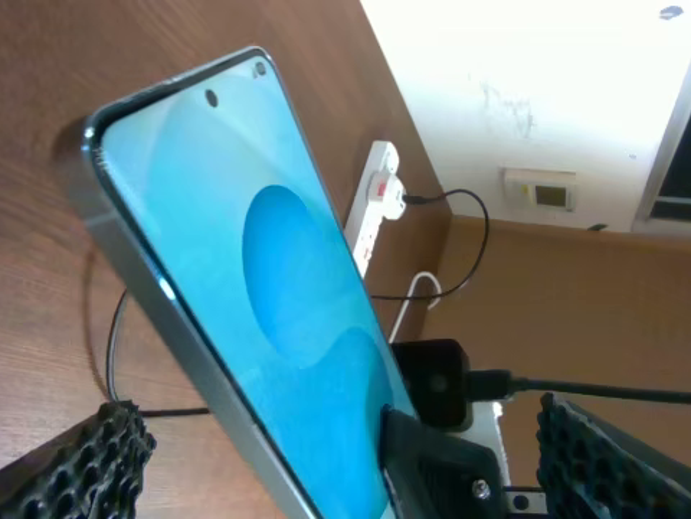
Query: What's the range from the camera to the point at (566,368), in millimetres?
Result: About 872 mm
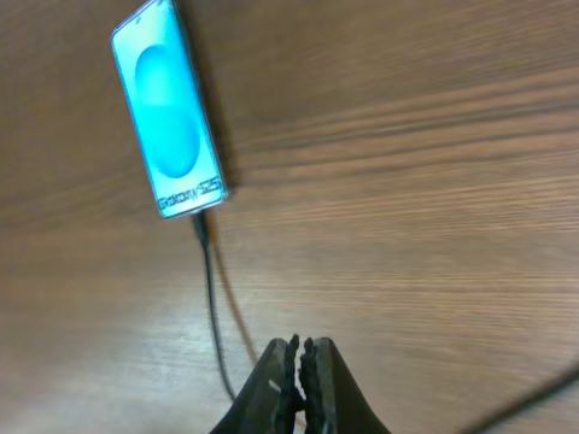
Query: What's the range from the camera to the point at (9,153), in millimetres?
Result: About 417 mm
